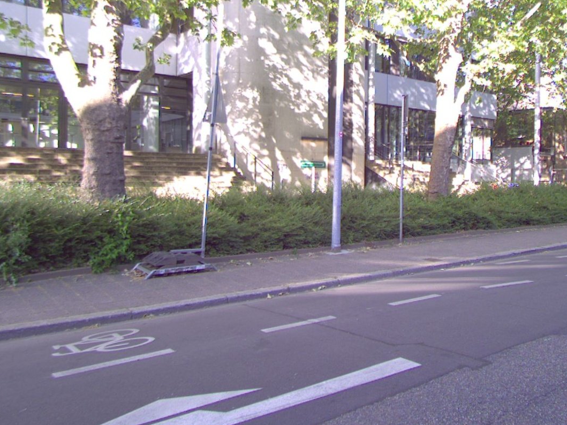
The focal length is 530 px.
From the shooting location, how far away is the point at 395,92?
29.8 metres

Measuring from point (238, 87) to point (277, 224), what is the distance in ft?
33.1

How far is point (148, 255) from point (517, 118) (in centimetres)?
4074

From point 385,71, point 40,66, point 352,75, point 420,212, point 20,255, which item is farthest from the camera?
point 385,71

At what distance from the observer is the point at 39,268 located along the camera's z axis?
7.77m

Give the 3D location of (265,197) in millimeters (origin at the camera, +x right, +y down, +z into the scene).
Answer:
(-371, -306, 11509)

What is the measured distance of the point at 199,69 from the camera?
807 inches

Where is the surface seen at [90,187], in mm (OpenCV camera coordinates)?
(-3053, -393, 8749)

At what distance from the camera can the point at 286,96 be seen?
19628 millimetres

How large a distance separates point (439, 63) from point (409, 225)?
4.32 m

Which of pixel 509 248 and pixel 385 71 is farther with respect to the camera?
pixel 385 71

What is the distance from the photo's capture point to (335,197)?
10502 mm

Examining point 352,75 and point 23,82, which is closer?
point 23,82

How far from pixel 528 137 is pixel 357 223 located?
36256 millimetres

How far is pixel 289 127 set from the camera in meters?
19.8

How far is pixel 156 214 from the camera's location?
8.70 meters

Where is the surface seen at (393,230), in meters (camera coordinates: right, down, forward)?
(2.52, 0.41, 11.97)

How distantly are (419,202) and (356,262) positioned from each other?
4.50 metres

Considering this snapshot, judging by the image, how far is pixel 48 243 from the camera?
25.5 ft

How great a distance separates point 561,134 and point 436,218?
4068 cm

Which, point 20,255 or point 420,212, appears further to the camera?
point 420,212

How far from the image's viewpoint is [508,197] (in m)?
15.5

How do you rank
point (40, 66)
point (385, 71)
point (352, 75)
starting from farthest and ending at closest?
point (385, 71), point (40, 66), point (352, 75)
